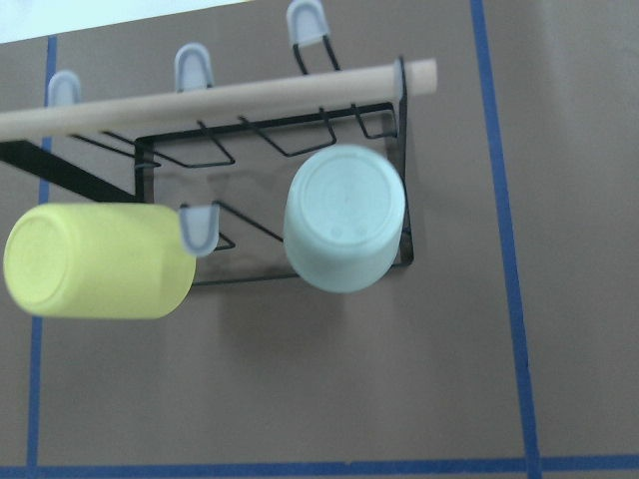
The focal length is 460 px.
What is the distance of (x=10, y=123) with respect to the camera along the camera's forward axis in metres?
0.223

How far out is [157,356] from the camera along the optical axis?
15.00 inches

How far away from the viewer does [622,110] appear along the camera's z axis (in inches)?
13.65

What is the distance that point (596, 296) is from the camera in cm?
33.2

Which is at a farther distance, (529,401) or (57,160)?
(529,401)

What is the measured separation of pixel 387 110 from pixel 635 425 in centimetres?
29.1

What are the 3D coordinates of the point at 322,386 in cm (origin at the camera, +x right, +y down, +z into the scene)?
(0.3, 11.2, 35.6)

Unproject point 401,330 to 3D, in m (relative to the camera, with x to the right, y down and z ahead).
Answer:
(0.062, 0.068, 0.352)

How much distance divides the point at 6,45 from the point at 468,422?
1.775 ft

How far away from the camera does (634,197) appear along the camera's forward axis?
337 mm

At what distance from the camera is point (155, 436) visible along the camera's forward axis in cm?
37.2

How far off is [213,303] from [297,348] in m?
0.078

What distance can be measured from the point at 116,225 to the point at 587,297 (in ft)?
1.047

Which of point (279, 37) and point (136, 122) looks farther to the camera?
point (279, 37)

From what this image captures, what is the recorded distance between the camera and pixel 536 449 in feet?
1.067

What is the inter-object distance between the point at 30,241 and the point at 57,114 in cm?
7.1

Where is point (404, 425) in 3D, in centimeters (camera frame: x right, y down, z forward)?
(6.3, 13.6, 34.2)

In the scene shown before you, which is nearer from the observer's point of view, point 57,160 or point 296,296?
point 57,160

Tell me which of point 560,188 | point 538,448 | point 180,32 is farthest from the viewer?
point 180,32

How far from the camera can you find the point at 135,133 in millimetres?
413

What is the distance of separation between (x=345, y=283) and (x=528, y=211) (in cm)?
17.2

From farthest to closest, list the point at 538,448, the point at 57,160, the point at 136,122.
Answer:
the point at 538,448, the point at 57,160, the point at 136,122

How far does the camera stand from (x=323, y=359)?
35.8 centimetres
